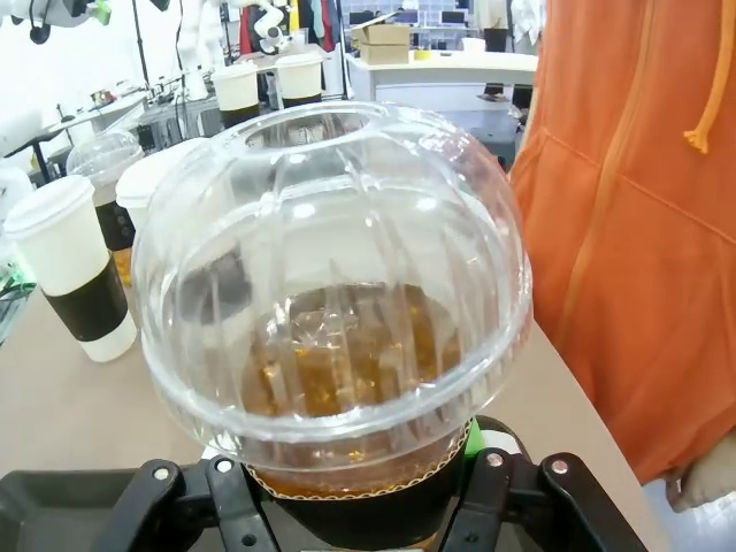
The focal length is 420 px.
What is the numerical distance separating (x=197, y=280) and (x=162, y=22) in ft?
9.592

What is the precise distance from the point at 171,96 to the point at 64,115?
695 mm

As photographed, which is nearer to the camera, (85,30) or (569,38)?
(569,38)

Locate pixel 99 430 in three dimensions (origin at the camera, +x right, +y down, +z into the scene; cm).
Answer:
(-22.4, 11.9, 28.1)

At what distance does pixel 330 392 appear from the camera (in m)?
0.078

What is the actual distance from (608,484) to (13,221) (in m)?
0.476

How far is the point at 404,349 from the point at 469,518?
0.041 metres

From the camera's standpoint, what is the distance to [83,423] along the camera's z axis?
285mm

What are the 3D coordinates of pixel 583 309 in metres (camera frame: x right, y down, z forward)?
(0.200, 0.021, 0.353)

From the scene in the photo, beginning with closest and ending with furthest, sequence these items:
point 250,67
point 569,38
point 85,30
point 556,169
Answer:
1. point 569,38
2. point 556,169
3. point 250,67
4. point 85,30

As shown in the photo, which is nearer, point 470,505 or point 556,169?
point 470,505

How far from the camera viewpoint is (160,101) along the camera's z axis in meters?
2.186

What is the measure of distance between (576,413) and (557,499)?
227 mm

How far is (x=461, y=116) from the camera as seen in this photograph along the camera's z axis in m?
4.057

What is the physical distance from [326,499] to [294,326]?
0.137 ft

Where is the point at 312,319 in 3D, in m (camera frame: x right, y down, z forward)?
(-0.011, 0.006, 0.078)

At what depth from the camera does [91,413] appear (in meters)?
0.294

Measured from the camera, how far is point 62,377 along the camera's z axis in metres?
0.325

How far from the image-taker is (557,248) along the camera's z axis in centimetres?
37.4

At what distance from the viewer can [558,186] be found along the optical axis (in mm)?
361

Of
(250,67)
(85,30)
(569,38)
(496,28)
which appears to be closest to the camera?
(569,38)

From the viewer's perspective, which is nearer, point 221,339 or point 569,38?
point 221,339

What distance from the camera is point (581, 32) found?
0.283m
